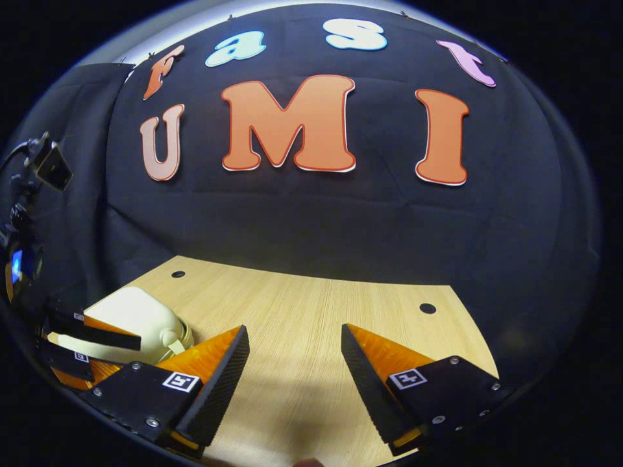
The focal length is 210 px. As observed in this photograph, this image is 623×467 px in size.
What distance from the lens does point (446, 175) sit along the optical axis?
451mm

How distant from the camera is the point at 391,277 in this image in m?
0.621

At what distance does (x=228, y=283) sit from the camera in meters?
0.616

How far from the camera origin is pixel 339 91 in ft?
1.350

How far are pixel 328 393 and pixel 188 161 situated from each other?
0.788 meters

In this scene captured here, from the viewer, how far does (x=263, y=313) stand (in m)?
0.498

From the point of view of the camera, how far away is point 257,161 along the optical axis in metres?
0.528

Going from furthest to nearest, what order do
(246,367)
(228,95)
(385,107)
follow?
(228,95)
(385,107)
(246,367)

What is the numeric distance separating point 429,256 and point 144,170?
3.518 ft

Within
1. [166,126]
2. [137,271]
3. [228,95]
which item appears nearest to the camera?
[228,95]

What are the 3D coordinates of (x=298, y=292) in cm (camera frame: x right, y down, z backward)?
(-3.5, 19.6, -59.7)

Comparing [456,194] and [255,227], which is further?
[255,227]

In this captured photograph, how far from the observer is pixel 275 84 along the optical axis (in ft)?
1.407

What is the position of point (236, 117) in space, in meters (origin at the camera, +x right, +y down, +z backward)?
(-0.202, -0.377, -0.481)

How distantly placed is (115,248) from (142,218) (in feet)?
0.858

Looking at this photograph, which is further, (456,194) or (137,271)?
(137,271)

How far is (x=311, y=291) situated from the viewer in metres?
0.603

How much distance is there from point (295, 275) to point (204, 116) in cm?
66.4

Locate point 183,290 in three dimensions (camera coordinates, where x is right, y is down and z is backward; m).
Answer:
(-0.400, 0.202, -0.550)

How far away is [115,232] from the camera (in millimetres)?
685

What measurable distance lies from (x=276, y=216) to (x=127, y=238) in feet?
2.602

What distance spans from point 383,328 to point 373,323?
29mm

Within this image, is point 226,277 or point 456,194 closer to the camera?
point 456,194
